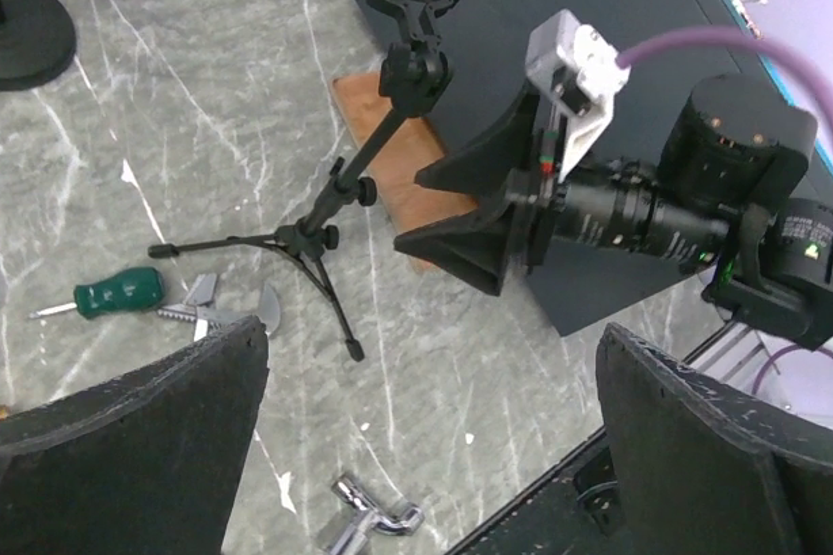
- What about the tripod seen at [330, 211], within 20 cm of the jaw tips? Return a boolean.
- False
